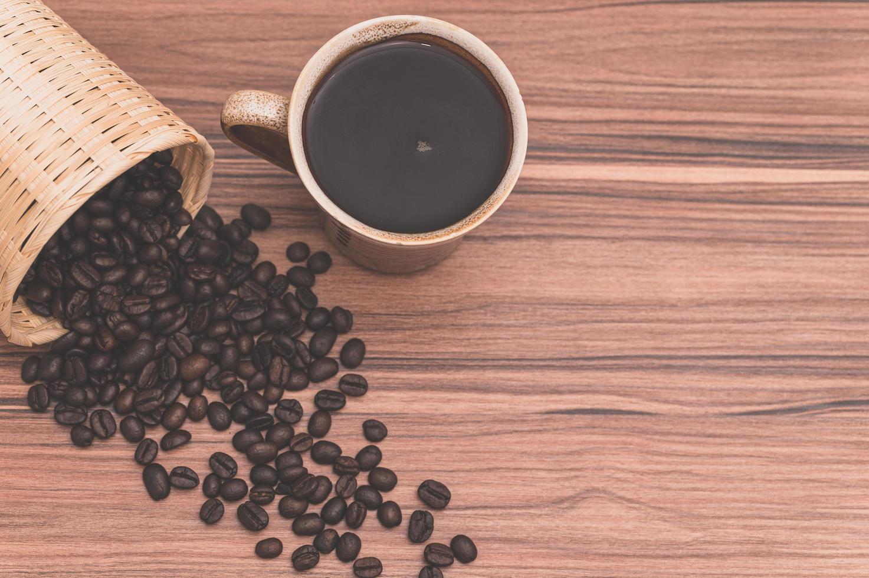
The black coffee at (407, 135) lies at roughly 14.5 inches from the camera.
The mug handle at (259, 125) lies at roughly 14.2 inches from the camera.
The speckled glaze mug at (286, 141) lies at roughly 14.8 inches from the camera.
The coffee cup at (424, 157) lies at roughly 14.5 inches from the camera.
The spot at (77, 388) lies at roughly 16.0 inches from the camera.
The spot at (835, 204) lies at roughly 17.6 inches from the camera.
